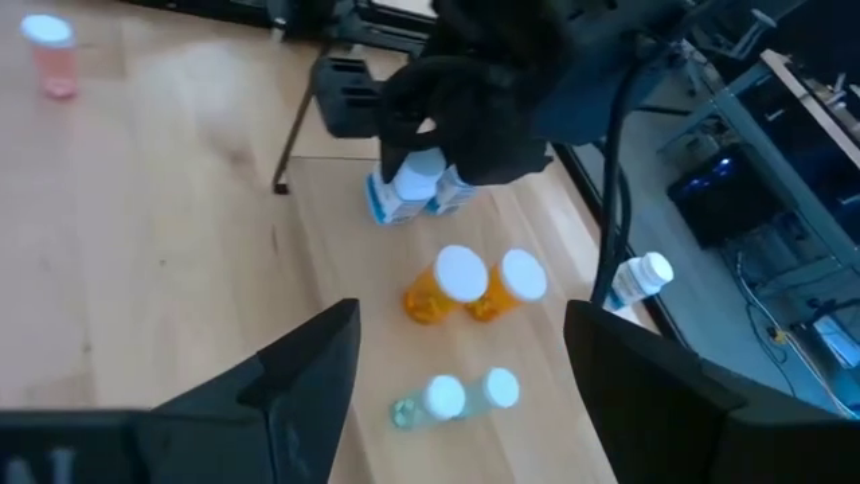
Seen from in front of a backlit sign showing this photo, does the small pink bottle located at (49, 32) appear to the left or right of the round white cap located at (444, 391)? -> left
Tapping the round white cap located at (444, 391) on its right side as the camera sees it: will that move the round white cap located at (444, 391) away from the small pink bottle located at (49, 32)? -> no
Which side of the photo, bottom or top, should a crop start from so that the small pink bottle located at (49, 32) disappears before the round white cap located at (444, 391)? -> top
